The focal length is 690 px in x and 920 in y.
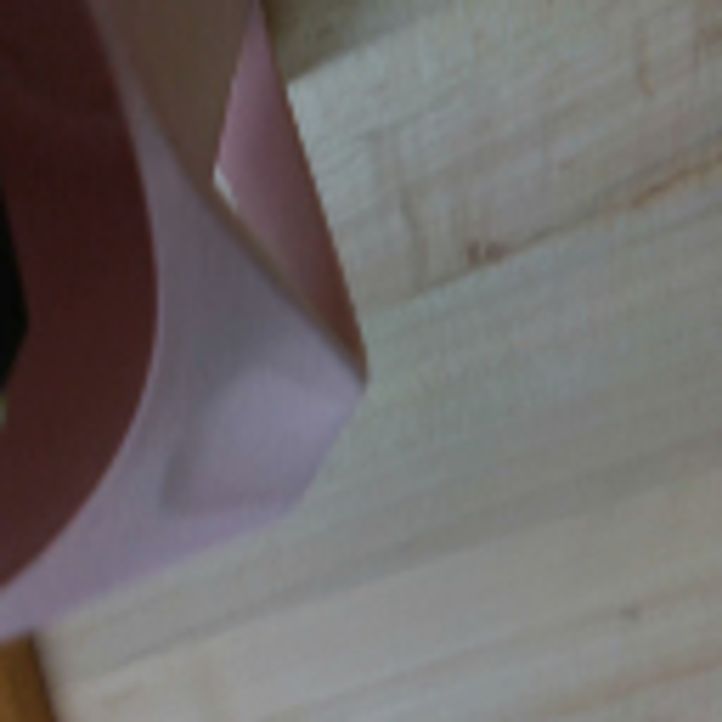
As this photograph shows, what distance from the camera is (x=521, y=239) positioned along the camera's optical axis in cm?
17.5

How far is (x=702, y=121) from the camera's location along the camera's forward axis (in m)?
0.165

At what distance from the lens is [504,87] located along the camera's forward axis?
159 millimetres

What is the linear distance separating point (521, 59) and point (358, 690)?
16.2 centimetres

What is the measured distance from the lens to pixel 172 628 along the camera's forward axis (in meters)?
0.225

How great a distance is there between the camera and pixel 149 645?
22.8 cm

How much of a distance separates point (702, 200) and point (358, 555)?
0.395 ft

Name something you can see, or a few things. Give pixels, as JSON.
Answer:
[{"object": "mug", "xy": [256, 369]}]

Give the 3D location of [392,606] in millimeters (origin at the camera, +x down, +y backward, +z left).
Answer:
(59, -224, -10)

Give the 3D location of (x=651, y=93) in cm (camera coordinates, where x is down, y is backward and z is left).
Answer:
(-4.6, -16.1, -6.6)

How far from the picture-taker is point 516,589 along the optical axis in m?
0.222

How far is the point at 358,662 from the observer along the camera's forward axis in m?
0.234

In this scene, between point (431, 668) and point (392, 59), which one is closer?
point (392, 59)

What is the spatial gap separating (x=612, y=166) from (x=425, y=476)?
0.266ft

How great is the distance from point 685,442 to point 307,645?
12.6 centimetres

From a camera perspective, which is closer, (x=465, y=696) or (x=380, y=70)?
(x=380, y=70)

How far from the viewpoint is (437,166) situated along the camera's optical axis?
0.545 ft
